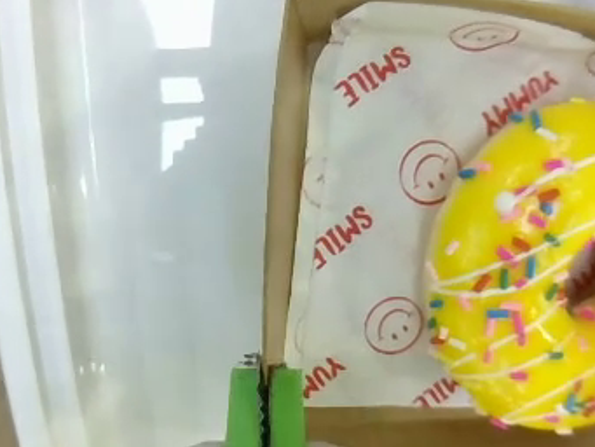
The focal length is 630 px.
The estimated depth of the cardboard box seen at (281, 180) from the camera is 15.6 centimetres.
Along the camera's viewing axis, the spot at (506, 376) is 15.7 centimetres out.
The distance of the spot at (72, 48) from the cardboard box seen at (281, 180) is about 6.3 centimetres.
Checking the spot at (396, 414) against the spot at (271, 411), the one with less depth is the spot at (271, 411).
